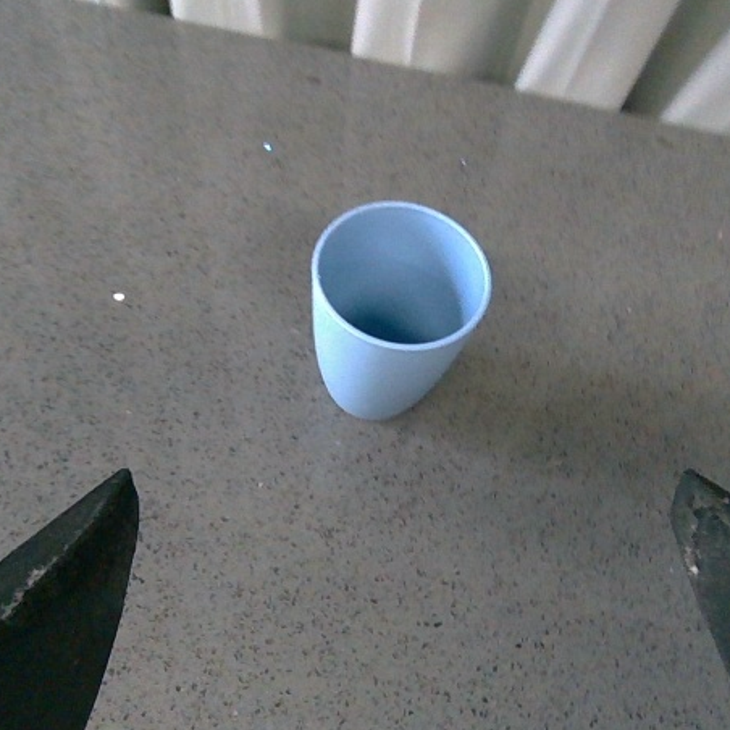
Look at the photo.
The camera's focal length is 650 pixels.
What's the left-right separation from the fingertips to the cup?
Right 22 mm.
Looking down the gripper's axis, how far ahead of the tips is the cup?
Approx. 228 mm.
